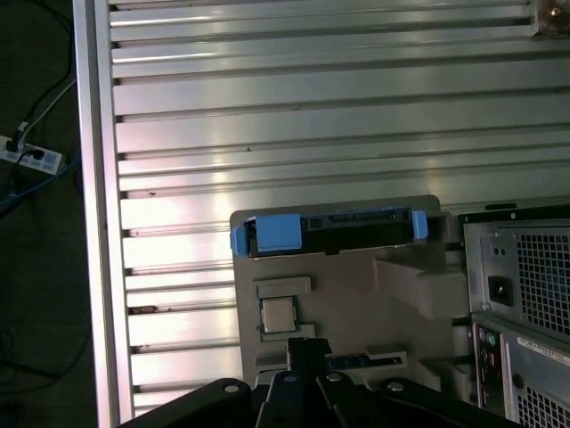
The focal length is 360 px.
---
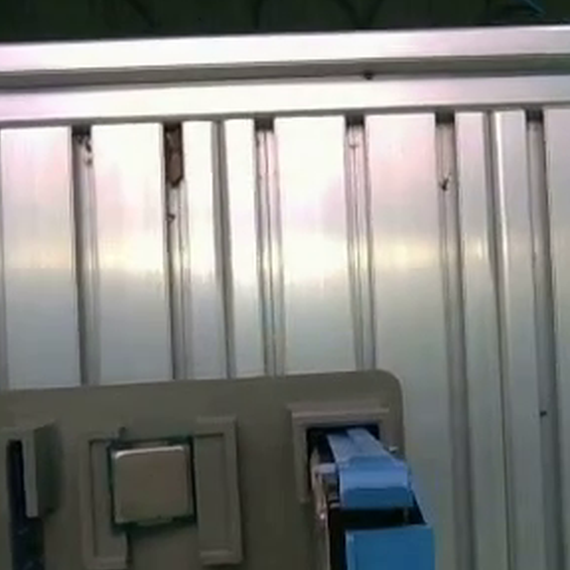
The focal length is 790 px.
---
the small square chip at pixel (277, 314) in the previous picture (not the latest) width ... 3.3 cm
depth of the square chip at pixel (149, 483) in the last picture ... 32.3 cm
